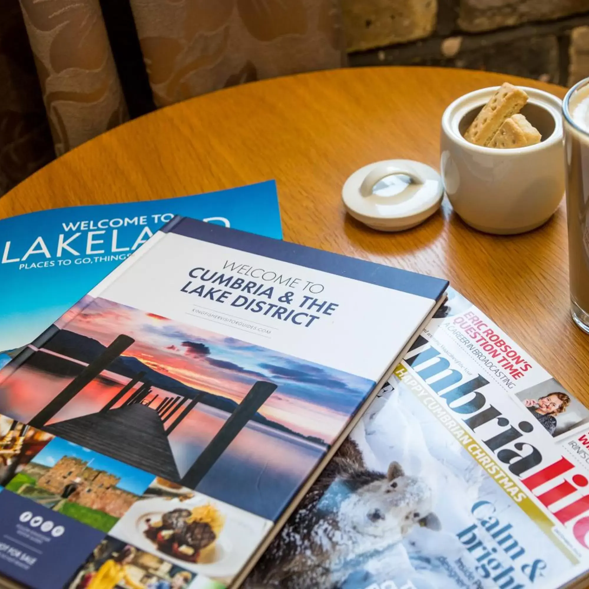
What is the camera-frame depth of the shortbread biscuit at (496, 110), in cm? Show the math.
Opposite edges: (519, 87), (470, 142)
Actual size across the line of sight: about 6.0 cm
Apparent size = sqrt((519 - 470)^2 + (142 - 87)^2) = 74 px
Focal length: about 720 px
Depth = focal length * actual size / apparent size = 720 * 6.0 / 74 = 58.4 cm
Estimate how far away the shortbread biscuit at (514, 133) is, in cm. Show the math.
Opposite edges: (487, 146), (541, 139)
Actual size across the line of sight: about 4.3 cm
Apparent size = sqrt((541 - 487)^2 + (146 - 139)^2) = 54 px
Depth = focal length * actual size / apparent size = 720 * 4.3 / 54 = 57.3 cm
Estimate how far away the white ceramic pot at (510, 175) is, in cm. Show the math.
Opposite edges: (500, 86), (500, 234)
Actual size across the line of sight: about 12.2 cm
Apparent size = 234 - 86 = 148 px
Depth = focal length * actual size / apparent size = 720 * 12.2 / 148 = 59.4 cm
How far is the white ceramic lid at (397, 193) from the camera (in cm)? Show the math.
Opposite edges: (341, 195), (443, 195)
Actual size across the line of sight: about 9.1 cm
Apparent size = 443 - 341 = 102 px
Depth = focal length * actual size / apparent size = 720 * 9.1 / 102 = 64.2 cm
